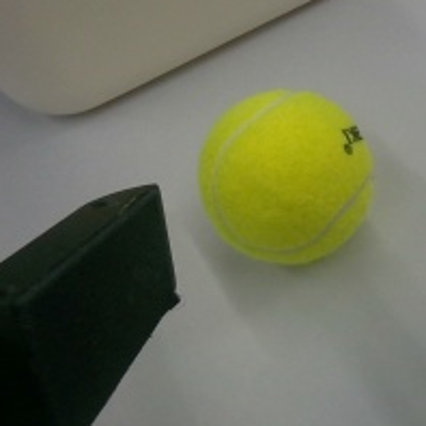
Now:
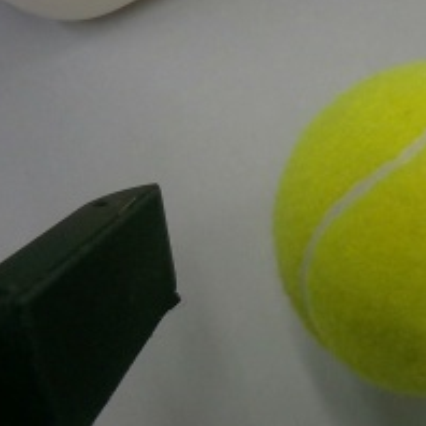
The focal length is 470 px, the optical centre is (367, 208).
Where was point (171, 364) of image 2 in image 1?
hidden
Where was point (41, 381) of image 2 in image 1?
on the gripper
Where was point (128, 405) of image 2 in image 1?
hidden
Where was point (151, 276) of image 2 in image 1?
on the gripper
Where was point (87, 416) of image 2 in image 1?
on the gripper
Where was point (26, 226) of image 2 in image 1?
[20, 235]
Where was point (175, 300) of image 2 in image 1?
on the gripper
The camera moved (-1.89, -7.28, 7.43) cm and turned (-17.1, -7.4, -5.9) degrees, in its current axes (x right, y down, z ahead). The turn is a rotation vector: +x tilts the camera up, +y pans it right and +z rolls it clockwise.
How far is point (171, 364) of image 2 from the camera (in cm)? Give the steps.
Same point in image 1: hidden, so can't triangulate
Depth by eye ≈ 12.9 cm
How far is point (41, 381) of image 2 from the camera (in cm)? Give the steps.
Same point in image 1: it moves with the camera, so can't triangulate
Depth by eye ≈ 5.8 cm
